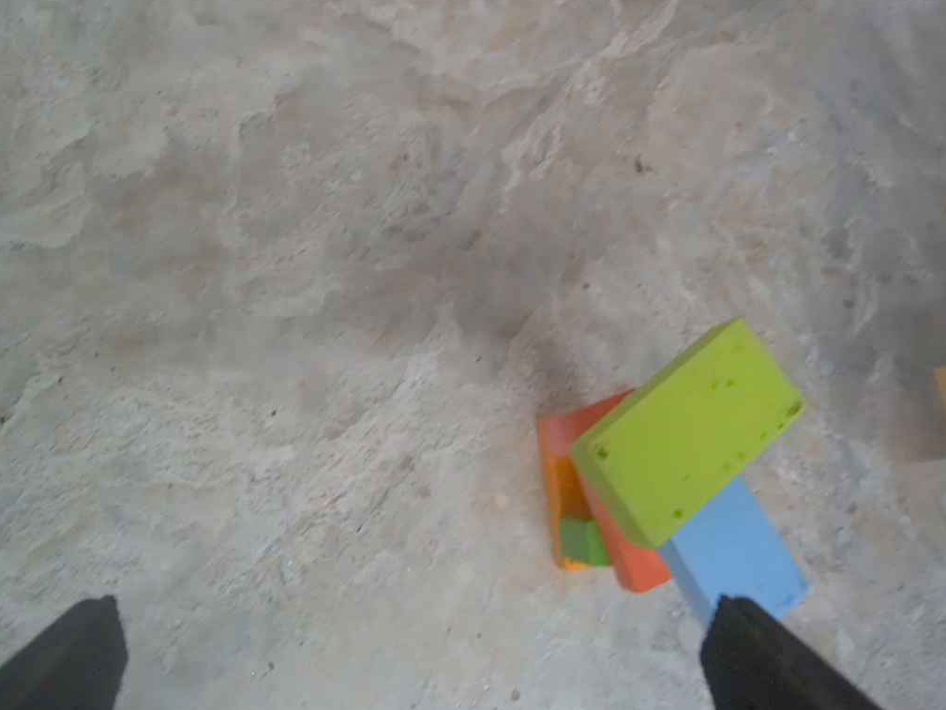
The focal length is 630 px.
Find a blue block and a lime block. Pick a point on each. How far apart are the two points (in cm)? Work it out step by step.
Blue block: pixel (739, 551), depth ≈ 17.9 cm
Lime block: pixel (688, 436), depth ≈ 17.1 cm
Offset across the image ≈ 3.7 cm
Depth offset = 17.9 - 17.1 = 0.8 cm
Distance = √(offset across the image² + depth offset²) = √(3.7² + 0.8²) = 3.8 cm
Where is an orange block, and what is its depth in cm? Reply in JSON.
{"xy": [557, 481], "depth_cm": 26.8}
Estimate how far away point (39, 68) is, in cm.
30.8
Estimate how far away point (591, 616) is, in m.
0.268
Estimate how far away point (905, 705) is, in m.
0.273
